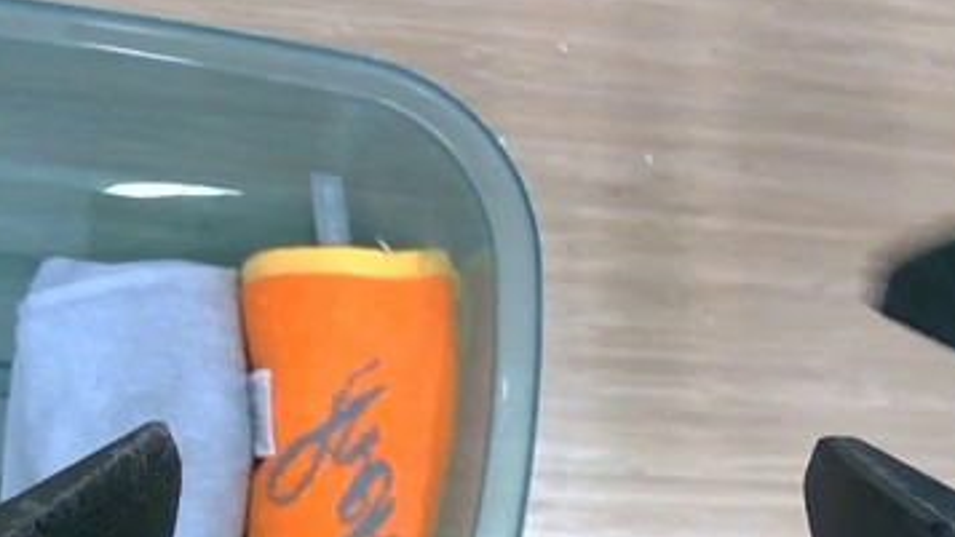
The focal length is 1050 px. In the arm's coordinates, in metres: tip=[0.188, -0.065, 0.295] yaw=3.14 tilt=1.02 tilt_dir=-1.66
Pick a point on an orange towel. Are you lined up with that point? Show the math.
Orange towel: at (349, 447)
Spot straight below the gripper: (418, 472)
Gap right in the picture ≈ -0.025 m
Gap up in the picture ≈ 0.009 m
Picture right, in the arm's axes = (cos(yaw), sin(yaw)) = (cos(3.14), sin(3.14)) = (-1.000, 0.002)
Picture up, in the arm's axes = (-sin(yaw), cos(yaw)) = (-0.002, -1.000)
Move = gap right · picture right + gap up · picture up = -0.025 · (-1.000, 0.002) + 0.009 · (-0.002, -1.000) = (0.025, -0.009) m
New position = tip + move = (0.188, -0.065) + (0.025, -0.009) = (0.213, -0.074) m
Length of the move = √(0.025² + (-0.009)²) = 0.027 m
Lined up (within 0.02 m)? 0.027 ≥ 0.02, so no
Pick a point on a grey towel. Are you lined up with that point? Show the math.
Grey towel: at (111, 407)
Spot straight below the gripper: (418, 472)
Gap right in the picture ≈ -0.104 m
Gap up in the picture ≈ 0.022 m
Picture right, in the arm's axes = (cos(yaw), sin(yaw)) = (cos(3.14), sin(3.14)) = (-1.000, 0.002)
Picture up, in the arm's axes = (-sin(yaw), cos(yaw)) = (-0.002, -1.000)
Move = gap right · picture right + gap up · picture up = -0.104 · (-1.000, 0.002) + 0.022 · (-0.002, -1.000) = (0.104, -0.022) m
New position = tip + move = (0.188, -0.065) + (0.104, -0.022) = (0.292, -0.087) m
Length of the move = √(0.104² + (-0.022)²) = 0.106 m
Lined up (within 0.02 m)? 0.106 ≥ 0.02, so no
